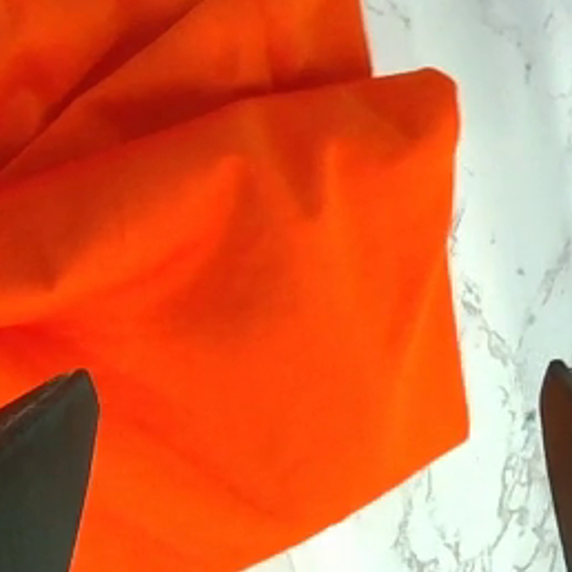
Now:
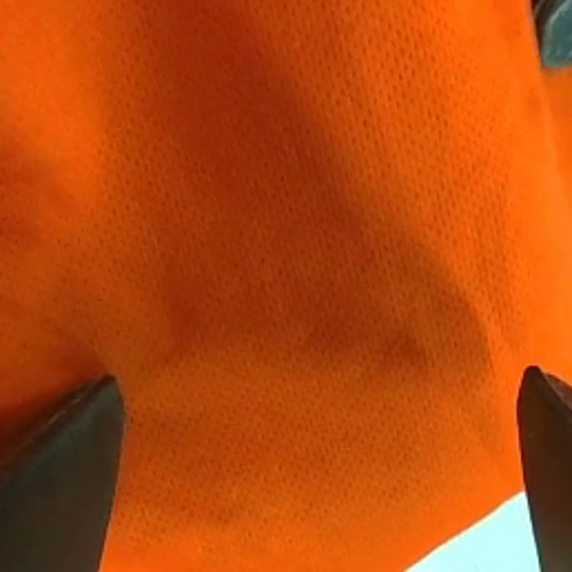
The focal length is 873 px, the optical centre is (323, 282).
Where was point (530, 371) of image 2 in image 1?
on the gripper
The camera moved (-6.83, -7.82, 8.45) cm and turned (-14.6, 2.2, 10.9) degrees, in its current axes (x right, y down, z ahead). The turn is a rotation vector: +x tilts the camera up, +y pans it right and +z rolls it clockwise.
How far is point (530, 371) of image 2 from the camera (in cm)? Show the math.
In image 1: it moves with the camera, so can't triangulate
Depth by eye ≈ 14.8 cm
